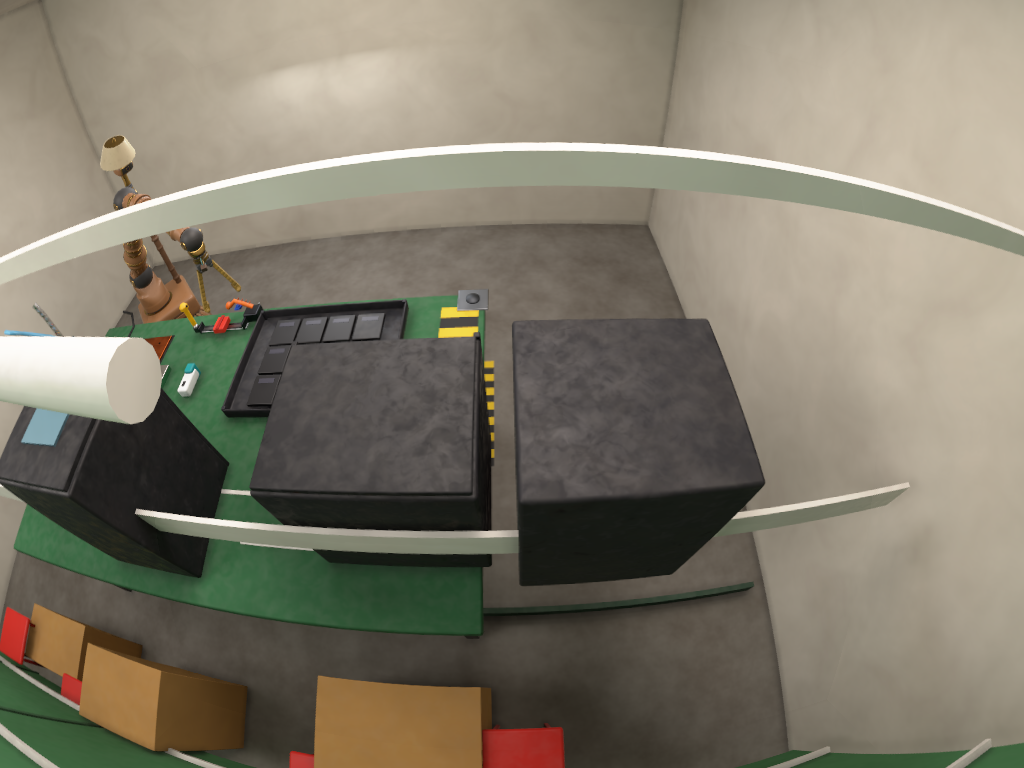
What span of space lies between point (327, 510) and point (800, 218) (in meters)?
1.946

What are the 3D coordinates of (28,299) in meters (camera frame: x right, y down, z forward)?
(-3.624, -0.633, 2.101)

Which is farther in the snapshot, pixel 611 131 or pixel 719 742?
pixel 611 131

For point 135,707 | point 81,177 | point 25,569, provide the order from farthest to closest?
point 81,177 > point 25,569 > point 135,707

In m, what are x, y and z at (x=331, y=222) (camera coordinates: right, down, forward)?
(-1.517, -1.357, 3.562)

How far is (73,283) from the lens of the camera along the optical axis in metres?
2.586

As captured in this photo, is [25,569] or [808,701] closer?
[808,701]

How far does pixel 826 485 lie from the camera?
148.5cm

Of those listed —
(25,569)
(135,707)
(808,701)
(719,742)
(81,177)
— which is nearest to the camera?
(135,707)

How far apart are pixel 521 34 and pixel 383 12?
91.5 centimetres

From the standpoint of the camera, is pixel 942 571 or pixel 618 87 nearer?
pixel 942 571

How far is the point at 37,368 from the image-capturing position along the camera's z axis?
0.253 meters

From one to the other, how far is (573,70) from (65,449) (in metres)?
3.324

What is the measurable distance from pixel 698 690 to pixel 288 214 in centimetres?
428.3

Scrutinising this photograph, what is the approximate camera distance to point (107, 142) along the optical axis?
1.491 meters

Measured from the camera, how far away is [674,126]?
2.797 metres

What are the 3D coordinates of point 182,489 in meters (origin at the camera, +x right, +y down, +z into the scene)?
(-1.022, 0.327, 1.172)

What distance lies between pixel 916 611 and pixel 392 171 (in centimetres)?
166.8

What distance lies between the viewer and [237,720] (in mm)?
1451

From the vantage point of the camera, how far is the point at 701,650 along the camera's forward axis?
173.9 cm

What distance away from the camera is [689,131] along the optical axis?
2.561m

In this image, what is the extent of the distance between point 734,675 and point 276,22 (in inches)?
179.72

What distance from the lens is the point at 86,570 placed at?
1154 millimetres
